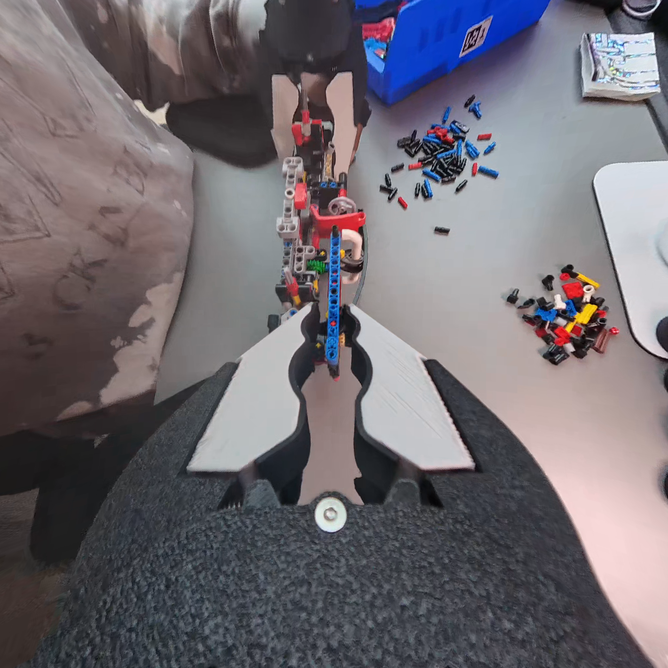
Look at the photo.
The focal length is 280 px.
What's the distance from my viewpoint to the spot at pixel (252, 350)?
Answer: About 10 centimeters.
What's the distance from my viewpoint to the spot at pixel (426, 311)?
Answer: About 29 centimeters.
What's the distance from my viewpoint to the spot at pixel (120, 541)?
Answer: About 5 centimeters.
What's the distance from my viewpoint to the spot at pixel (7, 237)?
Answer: About 20 centimeters.
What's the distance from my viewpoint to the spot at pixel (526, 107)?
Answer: About 36 centimeters.
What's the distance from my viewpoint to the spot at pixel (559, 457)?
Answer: About 25 centimeters.
